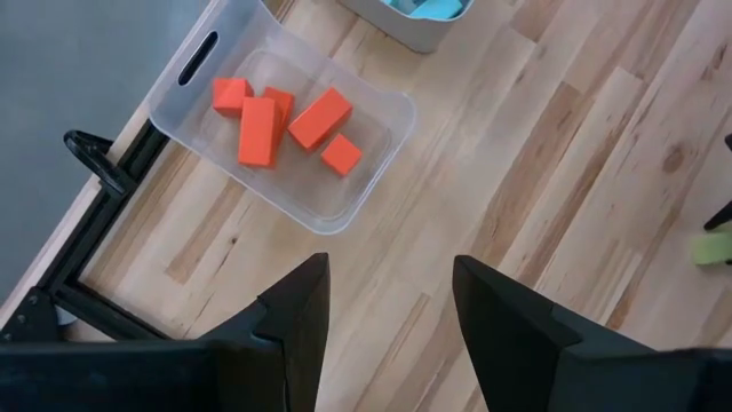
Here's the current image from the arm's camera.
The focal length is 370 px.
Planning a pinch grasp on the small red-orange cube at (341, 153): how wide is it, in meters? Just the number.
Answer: 0.032
